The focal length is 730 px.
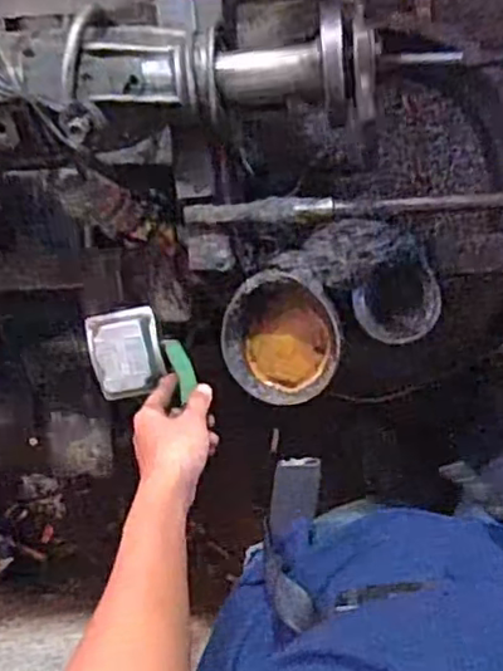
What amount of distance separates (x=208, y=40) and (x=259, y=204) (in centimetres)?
13.4

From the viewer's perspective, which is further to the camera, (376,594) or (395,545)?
(395,545)

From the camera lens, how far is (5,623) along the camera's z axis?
4.274 feet

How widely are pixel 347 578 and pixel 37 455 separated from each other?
1.152m

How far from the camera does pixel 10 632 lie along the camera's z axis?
1.267 m

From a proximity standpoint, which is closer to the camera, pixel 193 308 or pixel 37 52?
pixel 37 52

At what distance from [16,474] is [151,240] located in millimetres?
869

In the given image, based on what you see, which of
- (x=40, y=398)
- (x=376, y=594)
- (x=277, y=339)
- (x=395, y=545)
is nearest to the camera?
(x=376, y=594)

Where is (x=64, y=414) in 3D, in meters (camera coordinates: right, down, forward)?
(-0.313, 0.138, 1.250)

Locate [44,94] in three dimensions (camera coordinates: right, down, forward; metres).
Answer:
(-0.165, -0.188, 0.645)

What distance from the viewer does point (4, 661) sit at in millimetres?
1165

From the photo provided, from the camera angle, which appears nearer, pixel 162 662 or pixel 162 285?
pixel 162 662

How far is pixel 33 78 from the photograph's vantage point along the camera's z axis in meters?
0.642

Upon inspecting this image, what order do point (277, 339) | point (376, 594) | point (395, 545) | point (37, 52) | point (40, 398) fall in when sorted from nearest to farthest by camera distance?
point (376, 594) → point (395, 545) → point (37, 52) → point (277, 339) → point (40, 398)

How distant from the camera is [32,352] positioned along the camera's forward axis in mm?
1231

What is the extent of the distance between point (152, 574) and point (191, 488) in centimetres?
10.4

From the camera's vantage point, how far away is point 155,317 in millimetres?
772

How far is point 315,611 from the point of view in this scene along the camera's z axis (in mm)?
431

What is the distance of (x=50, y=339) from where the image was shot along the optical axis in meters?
1.223

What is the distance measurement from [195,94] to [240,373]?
0.253m

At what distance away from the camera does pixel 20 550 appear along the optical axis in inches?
57.01

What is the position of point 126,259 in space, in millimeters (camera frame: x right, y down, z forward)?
(-128, -73, 793)

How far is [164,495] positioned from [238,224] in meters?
0.268
